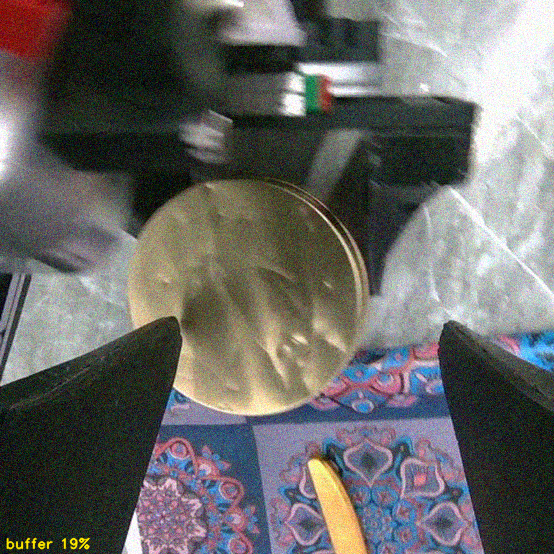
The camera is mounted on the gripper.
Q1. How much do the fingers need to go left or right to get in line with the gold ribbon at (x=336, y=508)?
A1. 13 mm right

